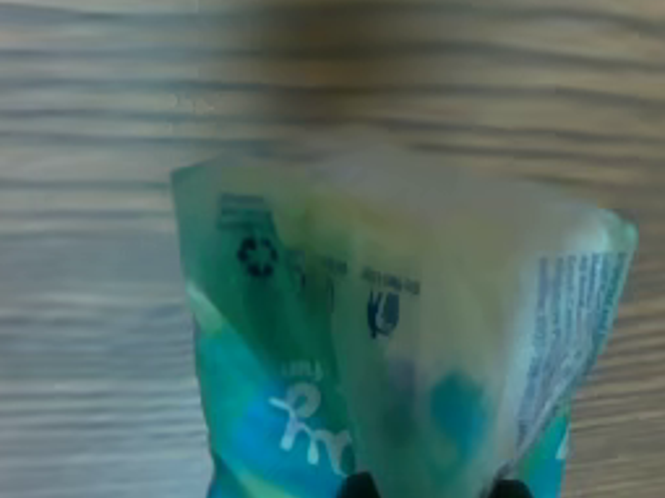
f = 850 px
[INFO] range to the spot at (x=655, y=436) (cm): 22
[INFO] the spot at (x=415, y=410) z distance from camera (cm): 8
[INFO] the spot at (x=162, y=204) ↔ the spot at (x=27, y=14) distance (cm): 5
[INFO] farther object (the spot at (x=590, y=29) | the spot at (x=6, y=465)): spot at (x=6, y=465)
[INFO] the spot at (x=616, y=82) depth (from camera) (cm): 18
